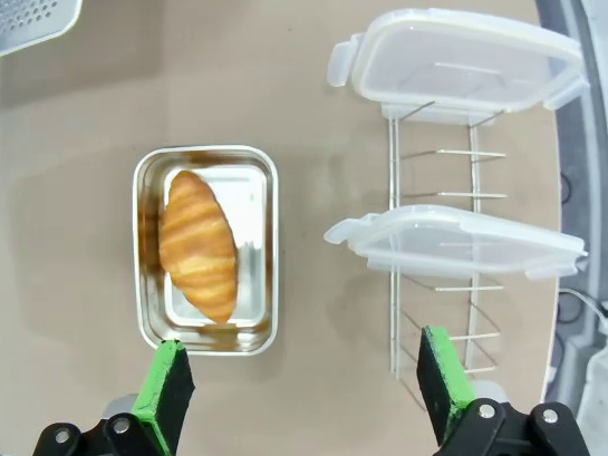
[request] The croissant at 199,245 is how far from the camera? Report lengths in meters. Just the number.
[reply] 0.348
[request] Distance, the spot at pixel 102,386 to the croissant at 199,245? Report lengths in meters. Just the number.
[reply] 0.221
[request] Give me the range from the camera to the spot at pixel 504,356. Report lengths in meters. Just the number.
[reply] 0.423
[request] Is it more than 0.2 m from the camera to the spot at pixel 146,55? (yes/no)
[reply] Yes.
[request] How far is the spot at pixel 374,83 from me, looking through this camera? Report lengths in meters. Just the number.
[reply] 0.335
